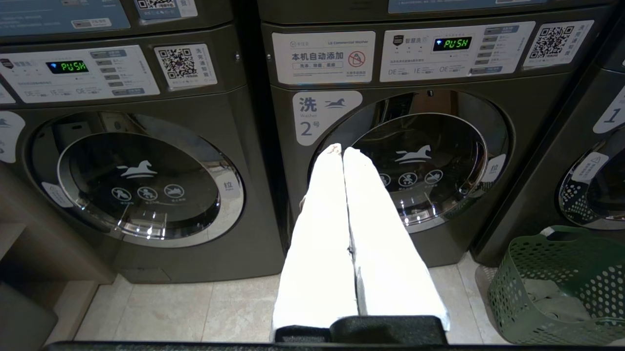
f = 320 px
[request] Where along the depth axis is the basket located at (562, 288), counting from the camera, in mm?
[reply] 1197
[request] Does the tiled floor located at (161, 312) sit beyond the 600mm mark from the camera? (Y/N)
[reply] Y
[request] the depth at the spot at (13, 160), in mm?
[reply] 809
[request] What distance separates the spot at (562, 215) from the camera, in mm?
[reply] 1017
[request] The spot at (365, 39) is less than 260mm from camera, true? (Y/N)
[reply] N
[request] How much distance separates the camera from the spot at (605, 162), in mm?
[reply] 856
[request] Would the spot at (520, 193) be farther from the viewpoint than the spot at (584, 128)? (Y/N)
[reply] Y
